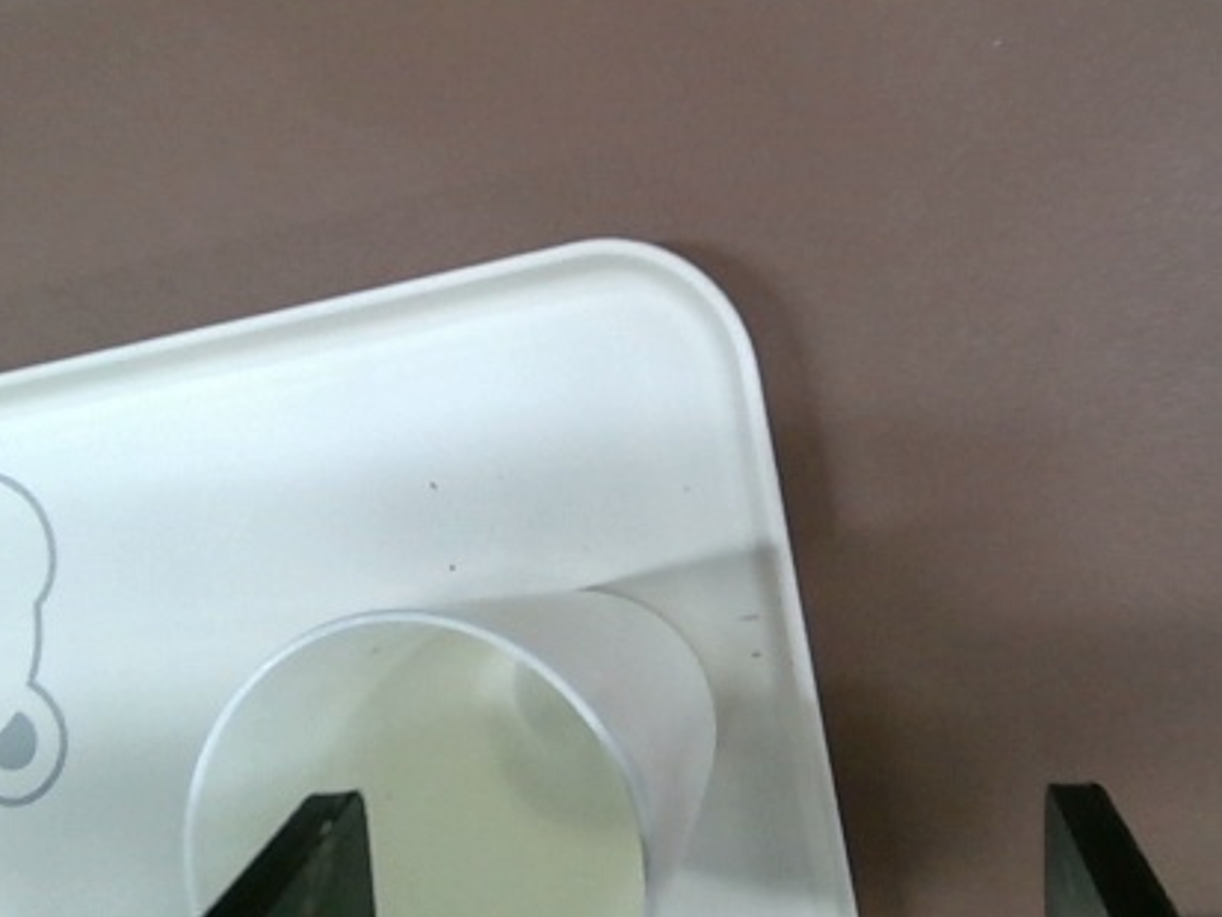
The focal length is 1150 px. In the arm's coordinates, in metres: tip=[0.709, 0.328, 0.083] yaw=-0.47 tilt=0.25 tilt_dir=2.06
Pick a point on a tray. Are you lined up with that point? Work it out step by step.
Tray: pixel (365, 477)
Where the gripper would land: (807, 679)
Gap right in the picture ≈ -0.104 m
Gap up in the picture ≈ 0.043 m
Picture right, in the arm's axes = (cos(yaw), sin(yaw)) = (cos(-0.47), sin(-0.47)) = (0.892, -0.453)
Picture up, in the arm's axes = (-sin(yaw), cos(yaw)) = (0.453, 0.892)
Move = gap right · picture right + gap up · picture up = -0.104 · (0.892, -0.453) + 0.043 · (0.453, 0.892) = (-0.073, 0.085) m
New position = tip + move = (0.709, 0.328) + (-0.073, 0.085) = (0.636, 0.413) m
Distance to move = √((-0.073)² + 0.085²) = 0.112 m
Lined up (within 0.02 m)? 0.112 ≥ 0.02, so no
